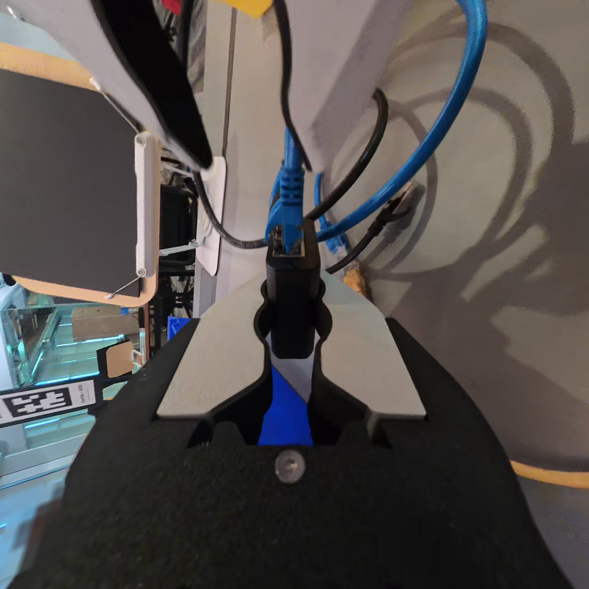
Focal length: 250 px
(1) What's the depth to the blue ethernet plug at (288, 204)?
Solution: Maybe 8.7 cm.
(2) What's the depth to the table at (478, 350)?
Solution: Maybe 13.8 cm.
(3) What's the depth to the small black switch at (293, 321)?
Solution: Maybe 10.5 cm.
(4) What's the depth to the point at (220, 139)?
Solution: Maybe 46.0 cm.
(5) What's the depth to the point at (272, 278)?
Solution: Maybe 9.4 cm.
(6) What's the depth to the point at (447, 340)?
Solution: Maybe 15.1 cm.
